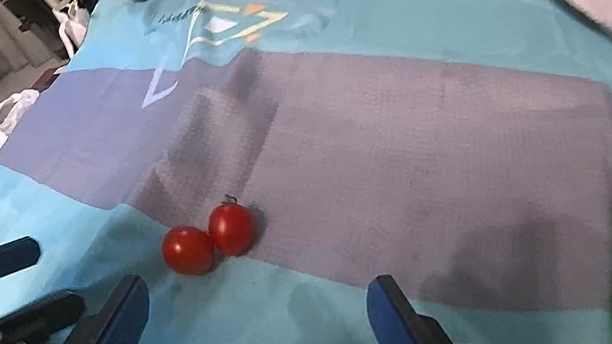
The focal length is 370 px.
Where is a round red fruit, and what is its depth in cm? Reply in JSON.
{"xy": [185, 249], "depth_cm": 20.5}
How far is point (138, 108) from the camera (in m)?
0.34
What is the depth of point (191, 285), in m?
0.21
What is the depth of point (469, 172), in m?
0.20
